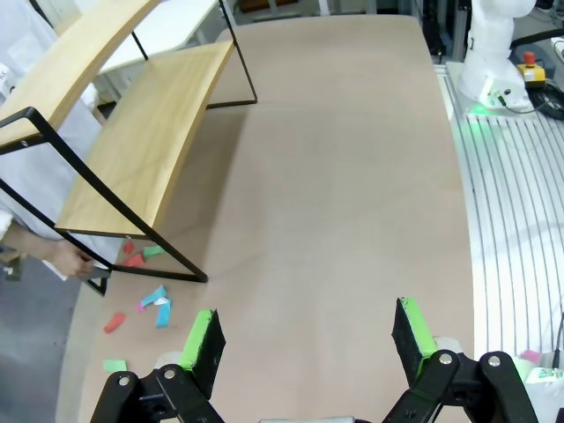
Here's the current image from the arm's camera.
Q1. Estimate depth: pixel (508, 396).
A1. 7 cm.

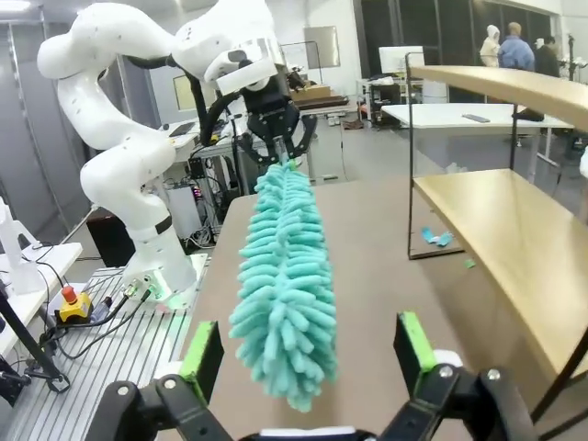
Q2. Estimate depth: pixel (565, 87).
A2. 20 cm.

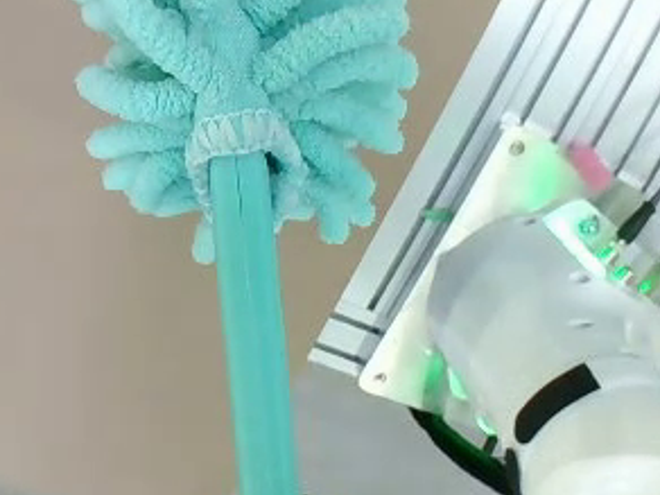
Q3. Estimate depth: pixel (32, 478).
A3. 50 cm.

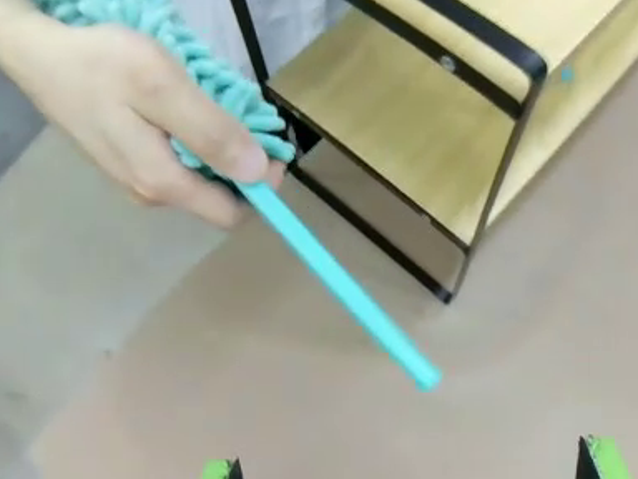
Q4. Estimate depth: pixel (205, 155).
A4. 27 cm.

